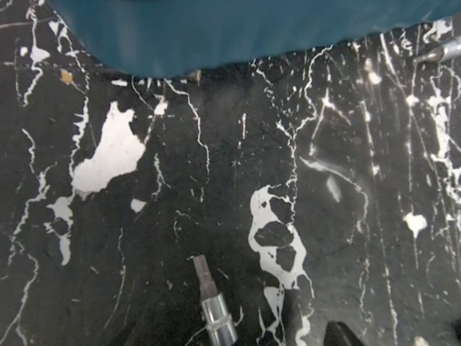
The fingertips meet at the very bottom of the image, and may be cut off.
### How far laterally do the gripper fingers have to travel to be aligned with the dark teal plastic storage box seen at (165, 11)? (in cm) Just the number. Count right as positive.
-2.3

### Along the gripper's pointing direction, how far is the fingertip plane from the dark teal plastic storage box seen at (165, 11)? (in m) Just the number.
0.033

